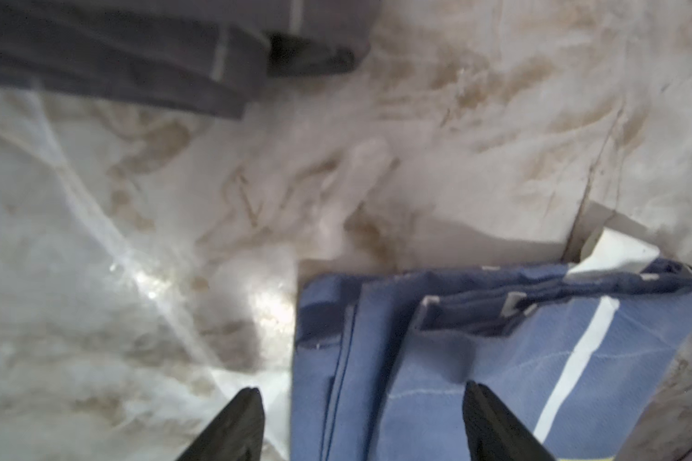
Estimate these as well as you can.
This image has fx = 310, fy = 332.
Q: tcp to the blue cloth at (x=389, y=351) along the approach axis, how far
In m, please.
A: 0.012 m.
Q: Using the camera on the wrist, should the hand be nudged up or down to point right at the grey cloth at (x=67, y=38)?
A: Up.
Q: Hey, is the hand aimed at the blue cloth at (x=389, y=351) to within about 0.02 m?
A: Yes.
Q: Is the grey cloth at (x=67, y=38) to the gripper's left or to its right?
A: Left.
